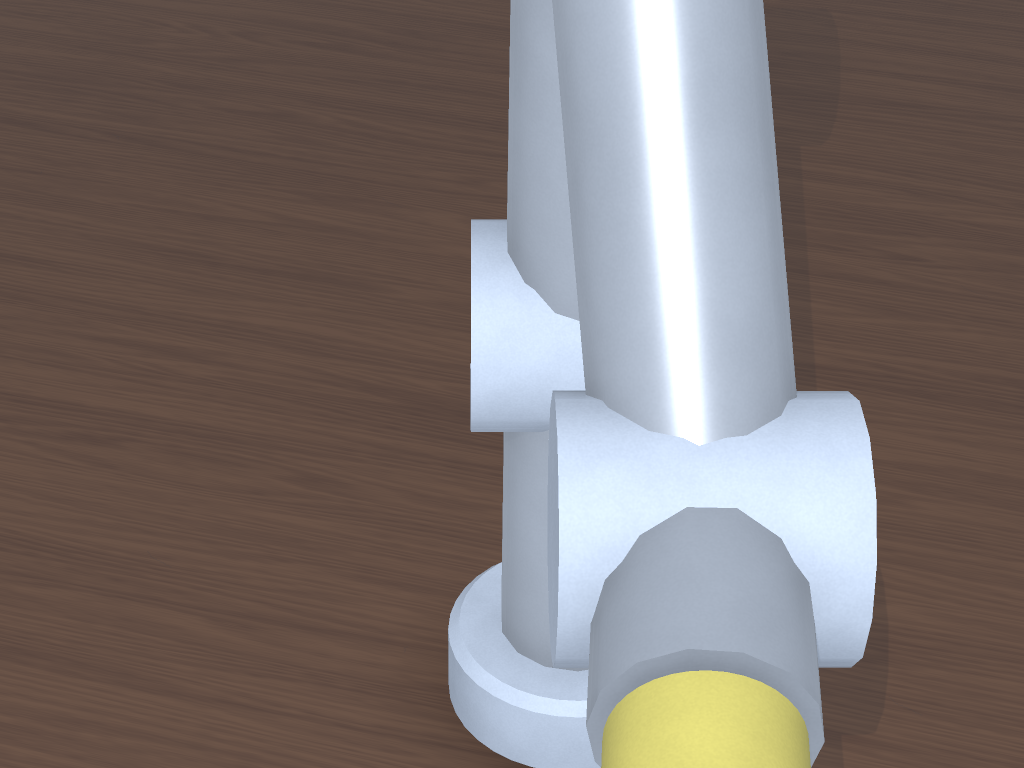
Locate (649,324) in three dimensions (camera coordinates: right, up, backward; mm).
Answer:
(33, 14, -486)

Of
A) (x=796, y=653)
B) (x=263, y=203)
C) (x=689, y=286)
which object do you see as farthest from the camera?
(x=263, y=203)

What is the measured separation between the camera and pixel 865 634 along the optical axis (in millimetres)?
487

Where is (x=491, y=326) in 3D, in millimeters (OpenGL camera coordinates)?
(-6, 18, -626)

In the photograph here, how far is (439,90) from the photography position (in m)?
1.154

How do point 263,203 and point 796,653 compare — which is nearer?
point 796,653

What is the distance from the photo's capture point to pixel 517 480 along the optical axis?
67.8 centimetres

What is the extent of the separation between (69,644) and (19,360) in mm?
199

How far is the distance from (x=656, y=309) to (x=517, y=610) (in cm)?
24.6

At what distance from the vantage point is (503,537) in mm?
703

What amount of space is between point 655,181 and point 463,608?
0.953 ft

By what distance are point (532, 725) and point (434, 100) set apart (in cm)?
52.3

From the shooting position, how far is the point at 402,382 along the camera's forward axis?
91.7 centimetres

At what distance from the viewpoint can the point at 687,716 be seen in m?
0.428

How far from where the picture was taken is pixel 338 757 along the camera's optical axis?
72.5 cm

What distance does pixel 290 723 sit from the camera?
739mm

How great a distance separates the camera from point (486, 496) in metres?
0.849

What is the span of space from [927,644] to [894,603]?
0.025m

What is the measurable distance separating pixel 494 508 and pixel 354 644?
0.326 ft

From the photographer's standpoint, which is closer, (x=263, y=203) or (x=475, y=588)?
(x=475, y=588)

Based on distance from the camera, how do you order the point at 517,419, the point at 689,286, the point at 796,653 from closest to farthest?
the point at 796,653 < the point at 689,286 < the point at 517,419

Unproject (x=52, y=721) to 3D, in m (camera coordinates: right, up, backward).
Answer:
(-0.168, -0.123, -0.738)

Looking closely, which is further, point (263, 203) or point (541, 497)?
point (263, 203)
